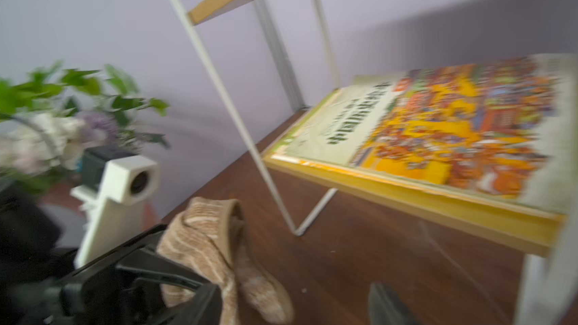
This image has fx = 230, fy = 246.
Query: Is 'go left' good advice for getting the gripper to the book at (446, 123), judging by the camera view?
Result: No
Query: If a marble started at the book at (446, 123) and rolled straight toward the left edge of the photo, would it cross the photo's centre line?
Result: Yes
